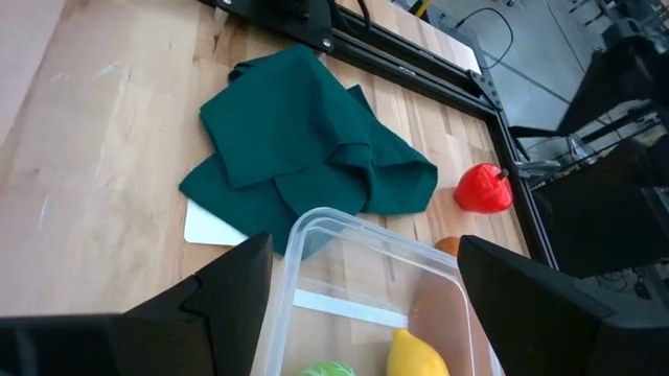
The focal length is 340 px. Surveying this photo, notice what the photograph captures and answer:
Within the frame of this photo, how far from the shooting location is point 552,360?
0.072 meters

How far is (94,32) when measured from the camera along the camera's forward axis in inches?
9.99

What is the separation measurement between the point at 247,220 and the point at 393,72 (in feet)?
0.929

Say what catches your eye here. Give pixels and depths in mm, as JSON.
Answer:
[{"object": "flat white sheet", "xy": [214, 226], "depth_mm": 240}]

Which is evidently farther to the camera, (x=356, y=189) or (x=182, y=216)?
(x=356, y=189)

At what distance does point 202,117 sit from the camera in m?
0.264

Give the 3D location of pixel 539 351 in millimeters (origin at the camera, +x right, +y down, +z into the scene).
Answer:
(46, 35, 75)

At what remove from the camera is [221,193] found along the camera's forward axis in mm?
249

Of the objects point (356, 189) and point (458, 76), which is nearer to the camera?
point (356, 189)

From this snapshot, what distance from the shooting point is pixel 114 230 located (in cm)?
20.8

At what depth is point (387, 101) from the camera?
418mm

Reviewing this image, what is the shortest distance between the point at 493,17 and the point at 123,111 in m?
4.091

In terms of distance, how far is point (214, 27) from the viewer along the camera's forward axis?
31.8 cm

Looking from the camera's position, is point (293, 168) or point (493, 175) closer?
point (293, 168)

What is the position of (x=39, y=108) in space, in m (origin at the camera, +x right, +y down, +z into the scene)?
(-0.185, -0.053, 0.214)

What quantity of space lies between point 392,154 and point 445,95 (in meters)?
0.197

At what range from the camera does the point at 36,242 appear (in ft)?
0.609

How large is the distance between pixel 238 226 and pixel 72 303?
10.4cm
